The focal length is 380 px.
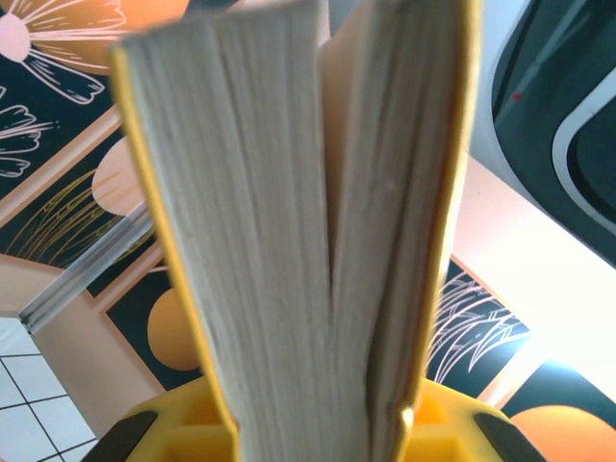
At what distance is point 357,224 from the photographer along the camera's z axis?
0.194 feet

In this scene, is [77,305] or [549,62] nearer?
[77,305]

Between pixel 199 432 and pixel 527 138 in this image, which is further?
pixel 527 138

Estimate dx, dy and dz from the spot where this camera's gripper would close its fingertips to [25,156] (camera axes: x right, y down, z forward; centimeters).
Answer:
(-43.0, -15.1, 48.1)

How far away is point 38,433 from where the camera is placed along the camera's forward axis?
0.592m

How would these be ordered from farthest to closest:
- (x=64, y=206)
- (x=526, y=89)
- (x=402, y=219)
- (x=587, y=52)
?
(x=526, y=89) → (x=587, y=52) → (x=64, y=206) → (x=402, y=219)

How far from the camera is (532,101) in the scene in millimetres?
2245

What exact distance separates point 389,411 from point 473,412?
0.048 ft

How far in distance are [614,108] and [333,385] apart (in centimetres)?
223.7

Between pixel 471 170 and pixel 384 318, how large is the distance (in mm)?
852

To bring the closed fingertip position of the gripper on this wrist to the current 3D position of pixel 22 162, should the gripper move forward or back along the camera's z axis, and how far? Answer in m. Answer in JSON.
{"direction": "forward", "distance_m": 0.485}

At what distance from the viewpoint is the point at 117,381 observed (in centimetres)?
78.8

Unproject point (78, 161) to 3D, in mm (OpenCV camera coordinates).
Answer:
(-393, -124, 652)

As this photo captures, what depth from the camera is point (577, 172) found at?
2116mm

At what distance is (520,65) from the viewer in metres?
2.205

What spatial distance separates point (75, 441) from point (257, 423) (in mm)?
768

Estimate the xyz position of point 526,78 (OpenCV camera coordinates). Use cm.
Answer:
(129.2, -90.6, 220.6)

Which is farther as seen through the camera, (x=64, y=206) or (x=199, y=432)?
(x=64, y=206)

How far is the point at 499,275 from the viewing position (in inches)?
30.21

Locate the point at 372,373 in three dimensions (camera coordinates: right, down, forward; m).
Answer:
(0.011, 0.024, 0.064)

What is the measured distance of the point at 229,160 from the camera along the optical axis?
5.6 cm

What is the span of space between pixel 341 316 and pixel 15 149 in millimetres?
674

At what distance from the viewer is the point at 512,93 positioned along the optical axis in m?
2.322

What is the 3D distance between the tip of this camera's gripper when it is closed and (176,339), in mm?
790

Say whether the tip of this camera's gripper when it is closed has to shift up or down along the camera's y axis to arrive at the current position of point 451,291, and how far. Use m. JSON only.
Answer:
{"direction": "down", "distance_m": 0.084}

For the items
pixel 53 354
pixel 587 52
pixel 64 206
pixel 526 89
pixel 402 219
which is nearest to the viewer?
pixel 402 219

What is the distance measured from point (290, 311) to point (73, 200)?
0.780 metres
